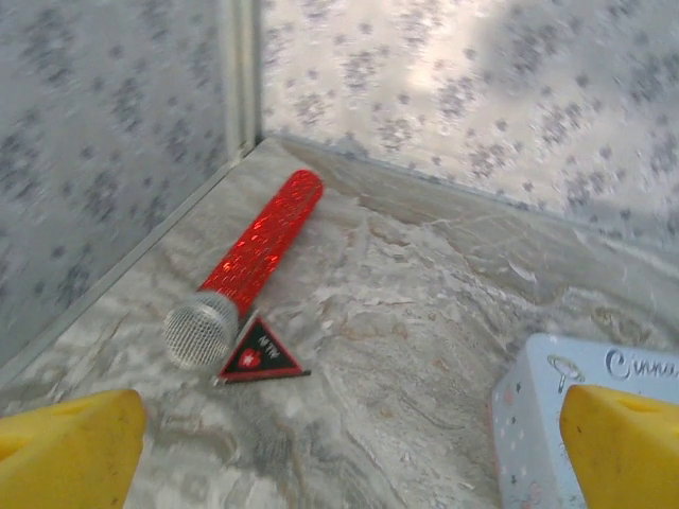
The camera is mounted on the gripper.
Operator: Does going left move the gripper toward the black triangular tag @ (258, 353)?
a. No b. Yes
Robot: b
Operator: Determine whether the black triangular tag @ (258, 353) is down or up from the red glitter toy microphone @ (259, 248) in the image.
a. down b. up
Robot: a
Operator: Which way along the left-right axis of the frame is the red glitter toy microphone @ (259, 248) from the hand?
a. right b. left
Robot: b
